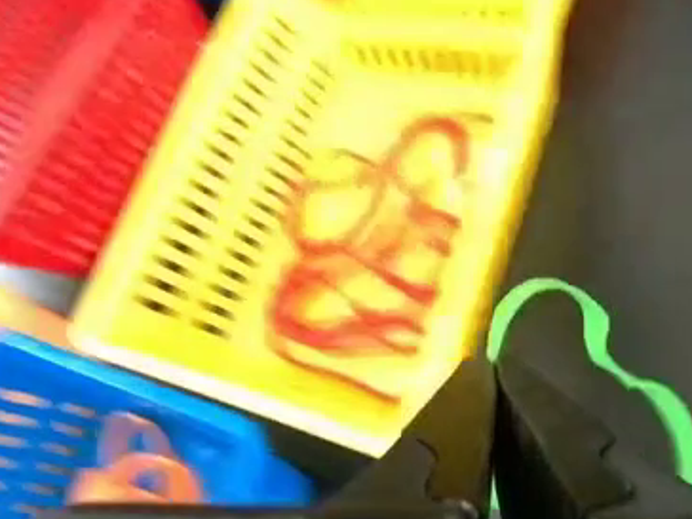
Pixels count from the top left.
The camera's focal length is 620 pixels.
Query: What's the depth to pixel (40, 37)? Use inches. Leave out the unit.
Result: 13.3
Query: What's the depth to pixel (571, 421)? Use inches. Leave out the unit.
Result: 2.9
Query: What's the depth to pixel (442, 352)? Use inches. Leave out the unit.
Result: 5.7
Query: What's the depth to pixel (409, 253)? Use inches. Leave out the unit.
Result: 8.6
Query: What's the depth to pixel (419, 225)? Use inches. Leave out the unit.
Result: 8.7
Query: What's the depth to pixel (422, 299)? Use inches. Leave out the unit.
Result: 8.2
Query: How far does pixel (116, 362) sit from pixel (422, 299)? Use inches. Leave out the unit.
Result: 3.8
